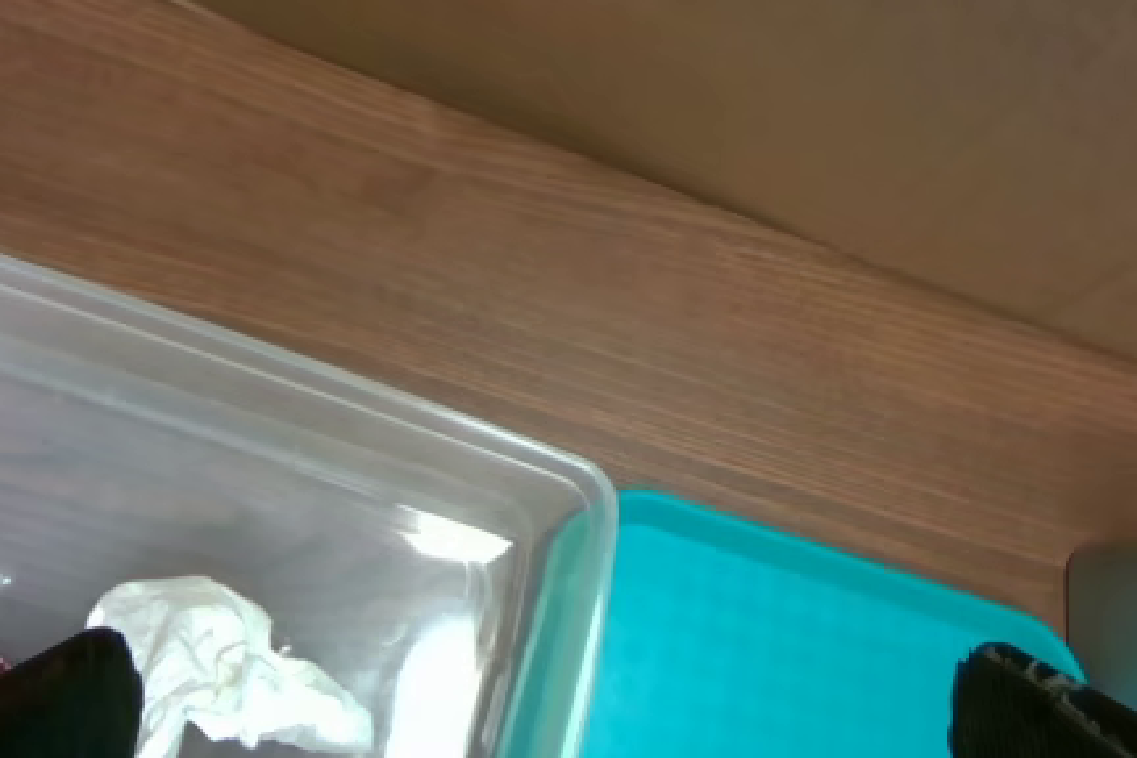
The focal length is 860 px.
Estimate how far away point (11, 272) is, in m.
0.29
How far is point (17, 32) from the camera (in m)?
0.44
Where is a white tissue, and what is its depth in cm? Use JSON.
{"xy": [251, 693], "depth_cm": 31.9}
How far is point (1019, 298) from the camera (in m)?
0.54
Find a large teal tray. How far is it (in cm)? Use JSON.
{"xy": [785, 648], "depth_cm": 42.7}
